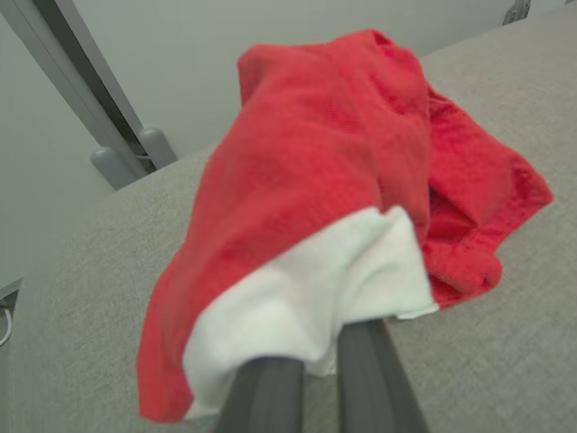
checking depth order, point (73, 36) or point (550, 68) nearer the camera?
point (550, 68)

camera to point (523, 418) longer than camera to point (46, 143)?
no

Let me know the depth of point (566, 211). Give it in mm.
165 mm

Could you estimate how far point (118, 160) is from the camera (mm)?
511 mm

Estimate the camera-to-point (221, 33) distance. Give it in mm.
459 mm

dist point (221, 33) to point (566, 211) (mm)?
486 mm

